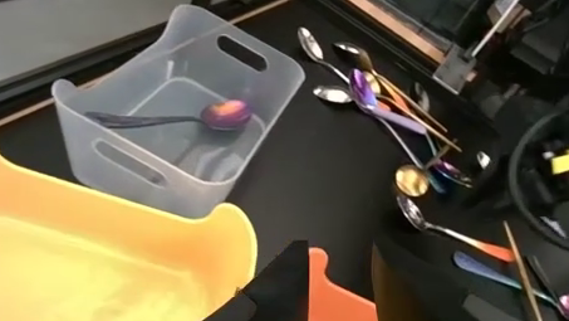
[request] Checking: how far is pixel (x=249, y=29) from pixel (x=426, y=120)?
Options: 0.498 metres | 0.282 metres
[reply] 0.282 metres
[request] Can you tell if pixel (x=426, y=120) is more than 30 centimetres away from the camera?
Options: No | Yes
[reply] Yes
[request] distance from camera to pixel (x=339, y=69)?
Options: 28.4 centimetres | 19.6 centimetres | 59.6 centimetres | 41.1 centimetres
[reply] 59.6 centimetres
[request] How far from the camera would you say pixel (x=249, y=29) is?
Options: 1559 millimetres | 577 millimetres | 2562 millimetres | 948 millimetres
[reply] 577 millimetres
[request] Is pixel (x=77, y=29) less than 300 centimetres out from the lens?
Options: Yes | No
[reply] Yes
